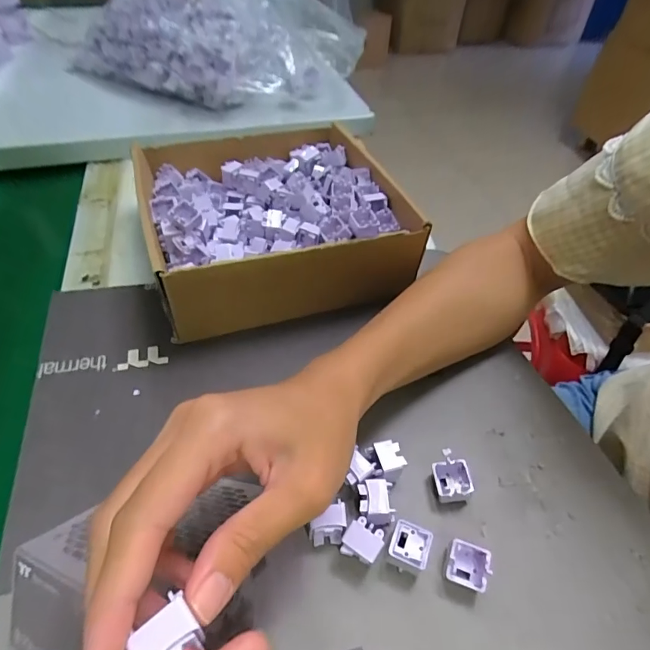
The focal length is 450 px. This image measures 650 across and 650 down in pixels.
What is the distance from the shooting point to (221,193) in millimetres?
450

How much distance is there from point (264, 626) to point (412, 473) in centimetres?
11.6

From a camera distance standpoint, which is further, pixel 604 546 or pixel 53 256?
pixel 53 256

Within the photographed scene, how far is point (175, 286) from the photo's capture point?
290 millimetres

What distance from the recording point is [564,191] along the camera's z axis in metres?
0.331

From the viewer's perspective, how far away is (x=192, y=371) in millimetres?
318

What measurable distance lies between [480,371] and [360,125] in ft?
1.306

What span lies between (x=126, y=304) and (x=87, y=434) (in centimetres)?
12.1

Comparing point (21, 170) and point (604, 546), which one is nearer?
point (604, 546)

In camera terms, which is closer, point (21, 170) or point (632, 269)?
point (632, 269)

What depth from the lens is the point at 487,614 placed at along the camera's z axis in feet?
0.745

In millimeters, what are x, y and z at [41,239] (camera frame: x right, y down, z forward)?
(-286, -86, 450)

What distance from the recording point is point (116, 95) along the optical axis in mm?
569

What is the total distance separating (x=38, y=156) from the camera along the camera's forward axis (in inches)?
19.58

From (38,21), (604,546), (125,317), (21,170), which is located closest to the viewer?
(604,546)

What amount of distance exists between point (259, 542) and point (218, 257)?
23.0cm

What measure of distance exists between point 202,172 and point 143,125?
19.8cm

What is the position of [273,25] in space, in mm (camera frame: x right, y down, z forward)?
(-65, -380, 567)

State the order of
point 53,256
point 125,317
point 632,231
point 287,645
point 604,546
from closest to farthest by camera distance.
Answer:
point 287,645 < point 604,546 < point 632,231 < point 125,317 < point 53,256

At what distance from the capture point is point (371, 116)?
59.0 centimetres

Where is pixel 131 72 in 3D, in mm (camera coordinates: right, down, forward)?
(-257, -336, 594)

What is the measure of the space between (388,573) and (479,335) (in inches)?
6.74

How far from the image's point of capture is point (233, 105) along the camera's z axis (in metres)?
0.549
